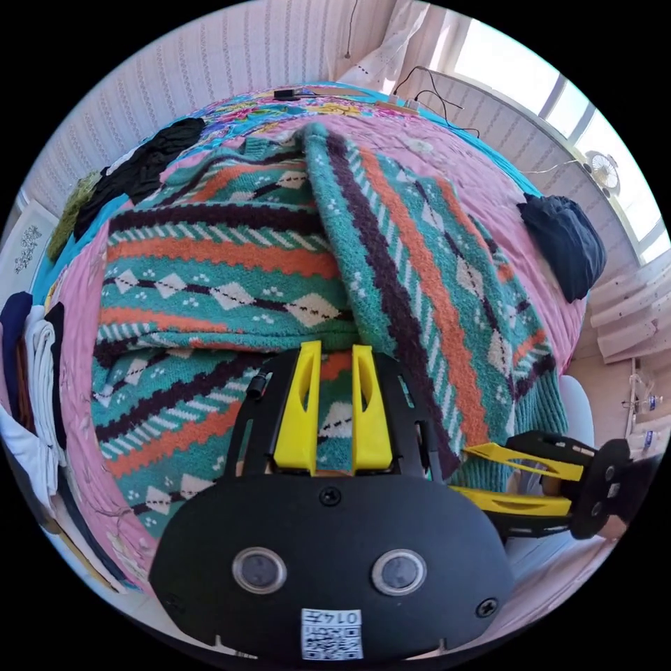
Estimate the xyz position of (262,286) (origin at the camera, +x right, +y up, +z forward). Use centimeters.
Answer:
(-6.9, 5.1, 16.6)

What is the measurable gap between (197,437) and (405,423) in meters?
0.154

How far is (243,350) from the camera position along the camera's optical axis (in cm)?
14.8

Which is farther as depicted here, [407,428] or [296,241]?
[296,241]

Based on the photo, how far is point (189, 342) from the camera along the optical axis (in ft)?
0.451

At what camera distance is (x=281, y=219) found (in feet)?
0.574

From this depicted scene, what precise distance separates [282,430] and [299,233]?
0.601ft

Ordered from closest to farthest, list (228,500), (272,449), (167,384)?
(228,500) < (272,449) < (167,384)

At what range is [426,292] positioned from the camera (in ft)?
0.517

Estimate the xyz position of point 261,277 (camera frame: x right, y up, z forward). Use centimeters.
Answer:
(-7.1, 6.0, 16.7)

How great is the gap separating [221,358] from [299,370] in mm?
92

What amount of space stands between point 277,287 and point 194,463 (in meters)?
0.166

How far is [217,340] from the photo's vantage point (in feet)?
0.465

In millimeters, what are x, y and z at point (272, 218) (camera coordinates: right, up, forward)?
(-68, 130, 174)

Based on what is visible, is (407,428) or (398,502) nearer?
(398,502)

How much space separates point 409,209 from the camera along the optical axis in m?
0.177

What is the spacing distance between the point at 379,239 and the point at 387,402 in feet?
0.463

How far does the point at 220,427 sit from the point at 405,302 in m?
0.176

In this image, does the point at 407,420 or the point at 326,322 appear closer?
the point at 407,420

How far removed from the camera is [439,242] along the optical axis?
0.570 feet

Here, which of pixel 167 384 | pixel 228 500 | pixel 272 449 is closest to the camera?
pixel 228 500

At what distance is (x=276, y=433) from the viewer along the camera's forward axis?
69mm

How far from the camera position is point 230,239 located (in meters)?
0.169
